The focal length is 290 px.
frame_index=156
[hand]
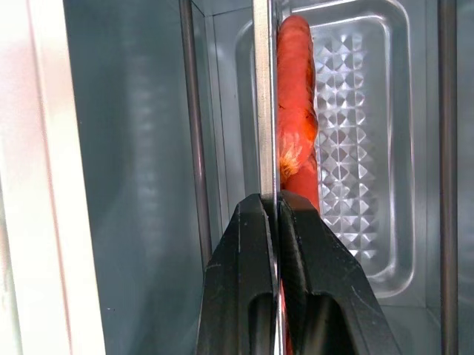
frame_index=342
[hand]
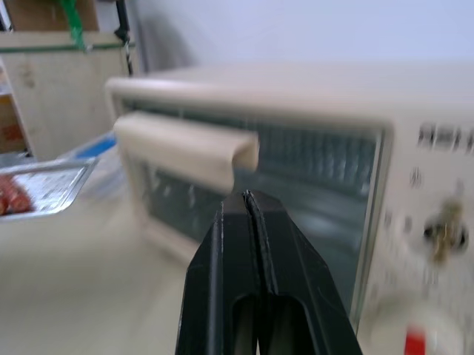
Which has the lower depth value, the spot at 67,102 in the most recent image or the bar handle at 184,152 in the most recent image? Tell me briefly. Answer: I'd say the bar handle at 184,152 in the most recent image.
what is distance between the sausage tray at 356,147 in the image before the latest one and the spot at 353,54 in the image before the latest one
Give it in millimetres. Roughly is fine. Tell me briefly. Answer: approx 84mm
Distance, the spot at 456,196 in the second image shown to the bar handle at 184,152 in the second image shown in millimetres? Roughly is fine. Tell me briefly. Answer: 147mm
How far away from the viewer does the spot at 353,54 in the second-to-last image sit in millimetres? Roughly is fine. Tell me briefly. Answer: 260mm or so.
